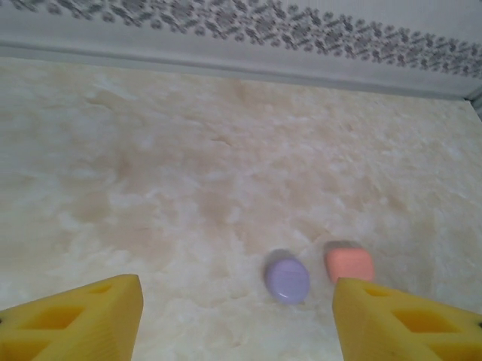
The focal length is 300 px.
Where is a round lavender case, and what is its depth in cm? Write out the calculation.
Position in the image: (287, 277)
Edge pixels: (287, 258), (287, 304)
Apparent size = 304 − 258 = 46 px
Physical size ≈ 4.7 cm
Depth = focal length × physical size / apparent size = 300 × 4.7 / 46 = 30.7 cm
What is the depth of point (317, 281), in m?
0.349
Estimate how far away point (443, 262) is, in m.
0.422
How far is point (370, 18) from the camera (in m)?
0.446
